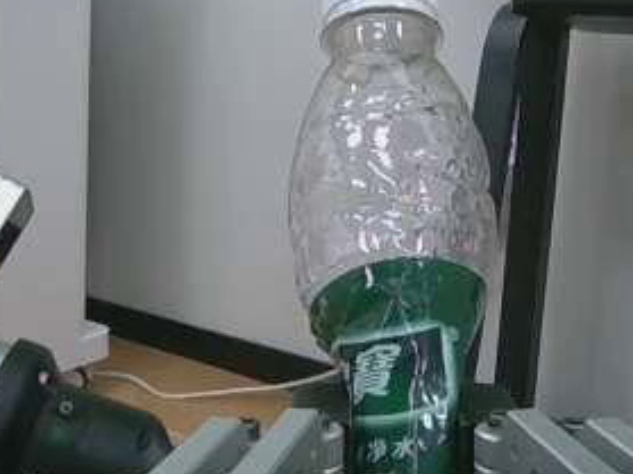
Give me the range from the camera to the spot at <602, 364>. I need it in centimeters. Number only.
111.4
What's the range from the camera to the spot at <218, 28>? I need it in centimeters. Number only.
139.8
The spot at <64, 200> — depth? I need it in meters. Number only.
1.231
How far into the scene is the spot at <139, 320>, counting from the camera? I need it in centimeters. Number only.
156.4
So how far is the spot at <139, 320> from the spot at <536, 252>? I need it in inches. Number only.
31.6
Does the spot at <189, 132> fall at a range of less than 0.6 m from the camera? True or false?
False
